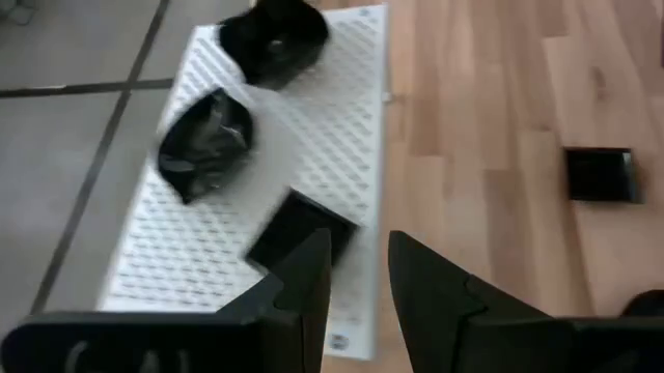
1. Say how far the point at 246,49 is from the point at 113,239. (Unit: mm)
1540 mm.
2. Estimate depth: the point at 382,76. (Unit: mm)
296 mm.
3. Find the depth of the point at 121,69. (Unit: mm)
2003 mm.
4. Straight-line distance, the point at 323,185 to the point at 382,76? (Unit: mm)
114 mm.
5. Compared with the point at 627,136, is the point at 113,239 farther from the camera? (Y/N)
Y.
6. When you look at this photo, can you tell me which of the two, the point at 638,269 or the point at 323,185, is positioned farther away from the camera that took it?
The point at 638,269.
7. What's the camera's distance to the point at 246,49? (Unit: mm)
302 mm.
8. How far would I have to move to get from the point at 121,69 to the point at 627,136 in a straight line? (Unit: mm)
2383 mm.
